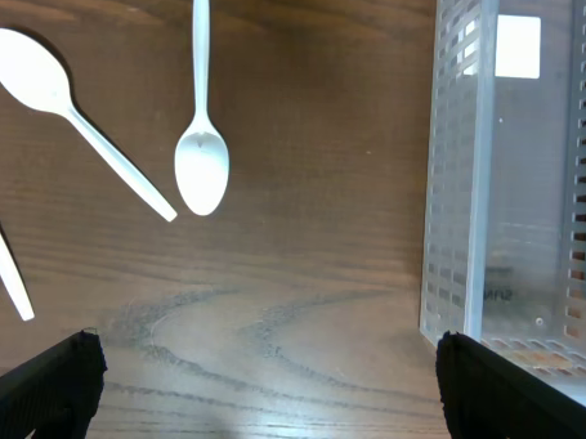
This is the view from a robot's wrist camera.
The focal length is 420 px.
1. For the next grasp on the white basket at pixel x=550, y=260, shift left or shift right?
right
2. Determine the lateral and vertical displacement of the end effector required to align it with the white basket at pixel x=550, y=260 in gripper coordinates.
right 21.1 centimeters and down 9.7 centimeters
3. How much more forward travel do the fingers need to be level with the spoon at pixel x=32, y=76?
~22.2 centimeters
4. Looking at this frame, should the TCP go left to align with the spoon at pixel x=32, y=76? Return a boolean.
true
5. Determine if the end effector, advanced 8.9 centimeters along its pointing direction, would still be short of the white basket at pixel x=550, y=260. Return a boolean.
true
